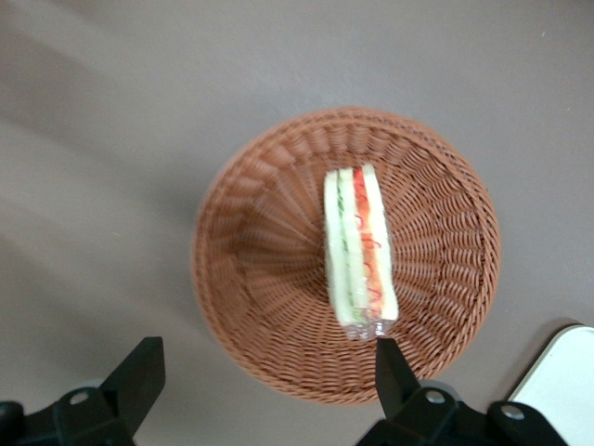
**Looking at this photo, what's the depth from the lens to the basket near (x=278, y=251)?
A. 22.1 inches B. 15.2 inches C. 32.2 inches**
B.

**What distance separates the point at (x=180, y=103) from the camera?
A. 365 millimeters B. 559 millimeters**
A.

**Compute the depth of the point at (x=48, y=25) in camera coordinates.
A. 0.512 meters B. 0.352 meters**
B.

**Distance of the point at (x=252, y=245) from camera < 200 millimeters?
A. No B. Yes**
A.

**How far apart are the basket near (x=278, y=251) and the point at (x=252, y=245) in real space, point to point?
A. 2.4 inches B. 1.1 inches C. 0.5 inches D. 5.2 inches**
B.

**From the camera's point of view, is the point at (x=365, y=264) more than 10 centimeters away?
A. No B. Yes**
B.

